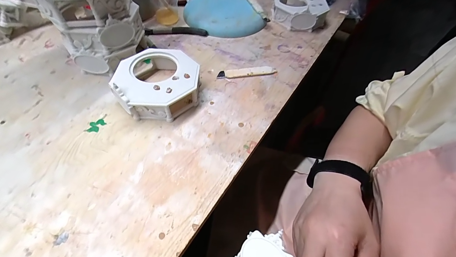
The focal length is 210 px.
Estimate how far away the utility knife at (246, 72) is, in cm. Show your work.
Edges: (217, 75), (275, 69)
Physical size across the view ≈ 10.1 cm
Apparent size = √((275 - 217)² + (75 - 69)²) = 58 px
Depth = focal length · physical size / apparent size = 210 · 10.1 / 58 = 36.6 cm
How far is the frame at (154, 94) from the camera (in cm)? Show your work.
Edges: (108, 84), (200, 84)
Physical size across the view ≈ 13.6 cm
Apparent size = 200 - 108 = 92 px
Depth = focal length · physical size / apparent size = 210 · 13.6 / 92 = 31.0 cm
